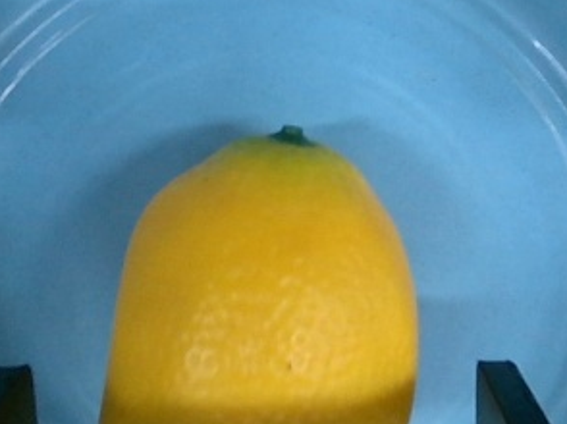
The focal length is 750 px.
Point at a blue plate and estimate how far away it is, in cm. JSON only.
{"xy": [182, 10], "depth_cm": 16.2}
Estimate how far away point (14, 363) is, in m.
0.18
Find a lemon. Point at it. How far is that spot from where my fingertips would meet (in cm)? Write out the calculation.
Where the fingertips would meet: at (256, 376), depth ≈ 16.4 cm
Lemon: at (259, 390), depth ≈ 12.1 cm
Ahead = object depth - fingertip depth = 12.1 - 16.4 = -4.3 cm
Right of the fingertips ≈ 0.3 cm
Down from the fingertips ≈ -1.3 cm
Distance = √(ahead² + right² + down²) = √((-4.3)² + 0.3² + (-1.3)²) = 4.5 cm
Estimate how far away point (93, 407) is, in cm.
18.7
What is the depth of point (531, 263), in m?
0.17
